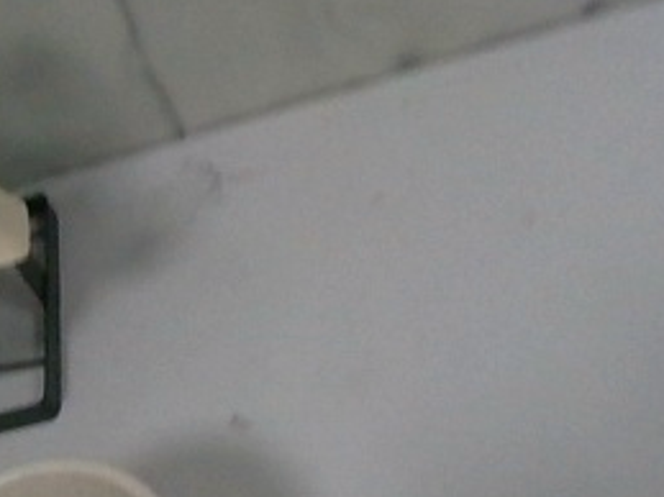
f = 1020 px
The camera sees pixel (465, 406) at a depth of 38.6 cm.
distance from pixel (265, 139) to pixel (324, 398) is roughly 15.8 cm
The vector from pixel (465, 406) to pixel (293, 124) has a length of 18.6 cm.
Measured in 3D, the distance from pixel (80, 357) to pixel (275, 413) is 9.8 cm.
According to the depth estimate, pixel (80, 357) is 43.8 cm from the camera.
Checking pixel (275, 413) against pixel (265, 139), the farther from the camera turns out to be pixel (265, 139).
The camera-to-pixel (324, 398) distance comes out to 39.9 cm.
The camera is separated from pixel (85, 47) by 45.1 cm.
